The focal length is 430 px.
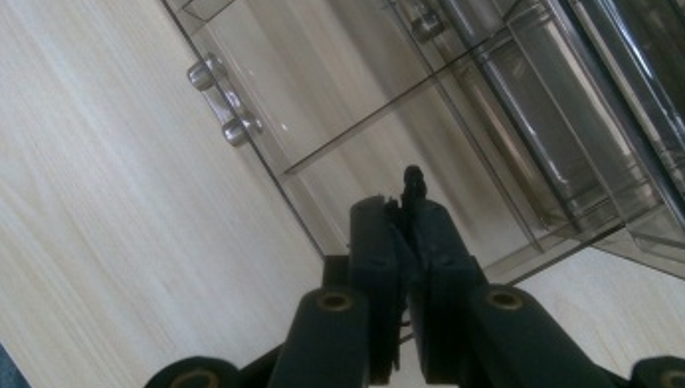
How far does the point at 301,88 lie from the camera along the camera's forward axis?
0.210 metres

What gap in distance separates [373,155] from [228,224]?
80 mm

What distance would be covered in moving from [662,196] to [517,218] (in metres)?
0.109

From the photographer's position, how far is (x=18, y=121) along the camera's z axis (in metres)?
0.226

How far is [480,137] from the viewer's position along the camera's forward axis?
0.203 metres

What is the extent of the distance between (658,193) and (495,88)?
0.115 meters

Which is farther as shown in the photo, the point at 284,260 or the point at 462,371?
the point at 284,260

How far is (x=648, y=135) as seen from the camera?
9.2 centimetres

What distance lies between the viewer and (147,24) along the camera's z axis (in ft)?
0.707

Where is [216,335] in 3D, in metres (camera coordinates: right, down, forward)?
(-0.064, 0.073, 0.221)

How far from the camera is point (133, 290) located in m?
0.224

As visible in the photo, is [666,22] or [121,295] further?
[121,295]

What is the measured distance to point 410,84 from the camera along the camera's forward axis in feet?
0.670

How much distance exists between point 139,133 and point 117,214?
0.142 ft

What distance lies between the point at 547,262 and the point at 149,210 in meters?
0.199

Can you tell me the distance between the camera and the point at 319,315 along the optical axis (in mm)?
70

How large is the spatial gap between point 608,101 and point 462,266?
0.054 metres

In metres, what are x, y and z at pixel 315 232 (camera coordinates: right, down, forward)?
(-0.013, 0.019, 0.214)

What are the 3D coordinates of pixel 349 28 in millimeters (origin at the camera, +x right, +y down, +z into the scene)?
(3, -79, 206)

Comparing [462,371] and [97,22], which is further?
[97,22]

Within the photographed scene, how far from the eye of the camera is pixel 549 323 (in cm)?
6.5

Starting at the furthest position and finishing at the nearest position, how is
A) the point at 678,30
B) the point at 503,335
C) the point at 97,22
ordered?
the point at 97,22, the point at 678,30, the point at 503,335

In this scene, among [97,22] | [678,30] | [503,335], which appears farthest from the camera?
[97,22]
